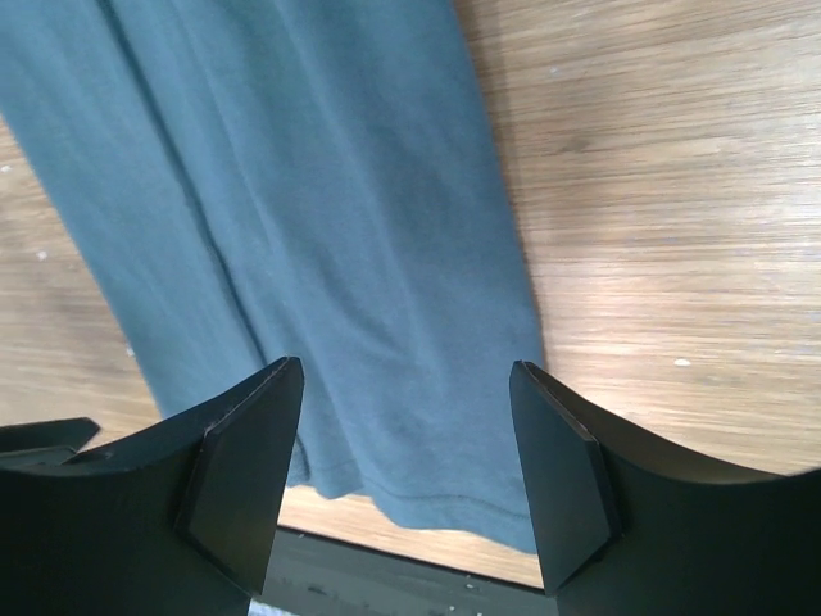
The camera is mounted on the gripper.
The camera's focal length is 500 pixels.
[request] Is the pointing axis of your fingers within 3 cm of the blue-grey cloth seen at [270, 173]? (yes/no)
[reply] No
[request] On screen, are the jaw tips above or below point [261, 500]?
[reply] Above
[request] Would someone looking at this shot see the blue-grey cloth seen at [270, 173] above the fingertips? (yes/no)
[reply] Yes
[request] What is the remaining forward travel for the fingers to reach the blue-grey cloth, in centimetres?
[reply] 9.4 cm
